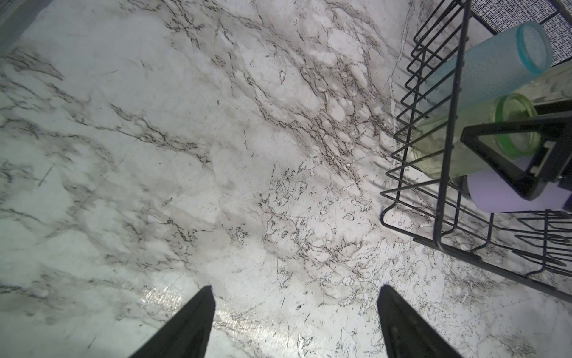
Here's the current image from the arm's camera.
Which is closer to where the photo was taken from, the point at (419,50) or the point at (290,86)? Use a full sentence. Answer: Between the point at (290,86) and the point at (419,50), the nearer to the camera turns out to be the point at (290,86).
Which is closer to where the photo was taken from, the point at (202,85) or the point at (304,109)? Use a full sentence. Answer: Between the point at (304,109) and the point at (202,85), the nearer to the camera turns out to be the point at (202,85).
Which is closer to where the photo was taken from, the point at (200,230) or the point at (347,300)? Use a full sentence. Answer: Between the point at (347,300) and the point at (200,230), the nearer to the camera turns out to be the point at (200,230).
